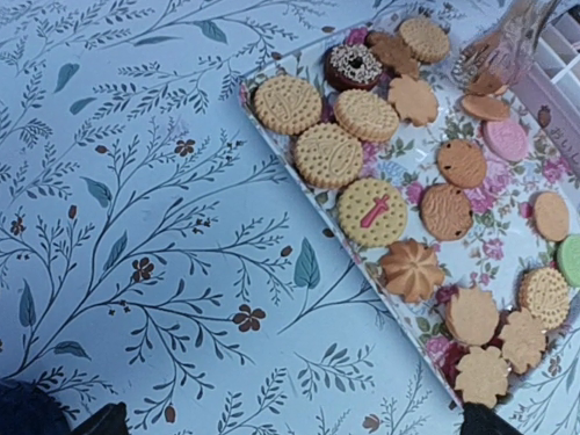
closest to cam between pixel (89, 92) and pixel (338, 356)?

pixel (338, 356)

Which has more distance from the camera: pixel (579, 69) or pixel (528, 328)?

pixel (579, 69)

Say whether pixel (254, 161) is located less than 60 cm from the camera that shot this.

Yes

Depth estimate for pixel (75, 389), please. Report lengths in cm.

21.5

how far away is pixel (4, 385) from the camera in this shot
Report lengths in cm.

17.8

